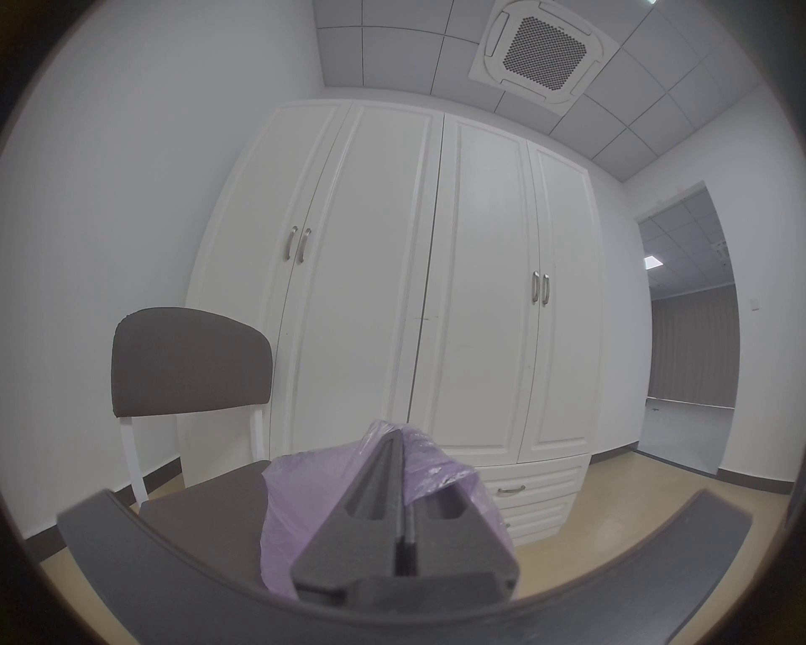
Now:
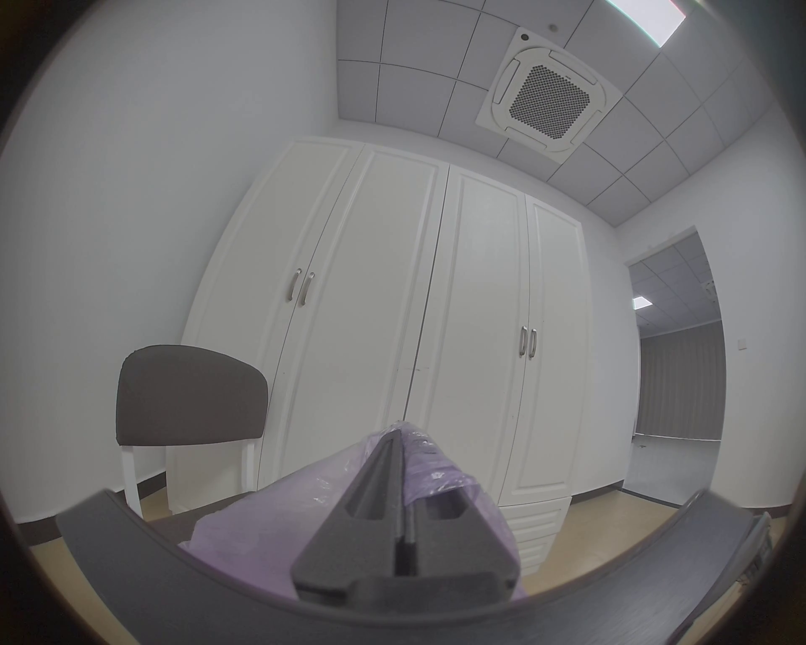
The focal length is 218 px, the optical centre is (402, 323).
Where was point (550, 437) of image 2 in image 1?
[567, 389]
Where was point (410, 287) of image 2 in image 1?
[412, 235]
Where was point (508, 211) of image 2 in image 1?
[510, 157]
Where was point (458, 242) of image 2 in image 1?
[460, 188]
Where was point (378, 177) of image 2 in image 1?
[370, 131]
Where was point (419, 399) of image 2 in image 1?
[429, 351]
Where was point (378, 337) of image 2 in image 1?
[382, 288]
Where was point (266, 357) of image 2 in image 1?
[268, 319]
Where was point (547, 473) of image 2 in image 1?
[566, 428]
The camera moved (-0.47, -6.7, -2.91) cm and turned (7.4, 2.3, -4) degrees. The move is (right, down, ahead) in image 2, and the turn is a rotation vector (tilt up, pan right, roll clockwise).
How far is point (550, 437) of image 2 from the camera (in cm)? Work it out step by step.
Same point in image 1: (567, 389)
Lens distortion: too large to triangulate
Depth by eye ~ 66.4 cm
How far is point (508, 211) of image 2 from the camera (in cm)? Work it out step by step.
Same point in image 1: (510, 157)
Lens distortion: too large to triangulate
Depth by eye ~ 83.8 cm
